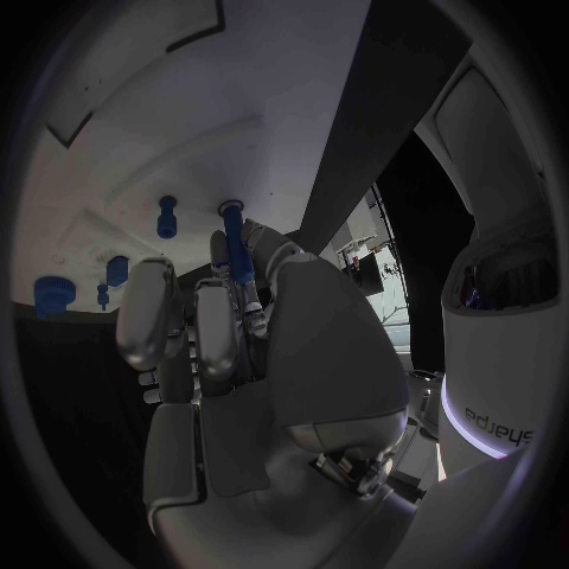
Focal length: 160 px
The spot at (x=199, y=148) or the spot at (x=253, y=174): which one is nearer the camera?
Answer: spot at (x=199, y=148)
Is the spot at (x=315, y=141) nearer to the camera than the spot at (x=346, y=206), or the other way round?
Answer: spot at (x=315, y=141)
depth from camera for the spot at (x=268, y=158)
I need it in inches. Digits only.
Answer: 3.8
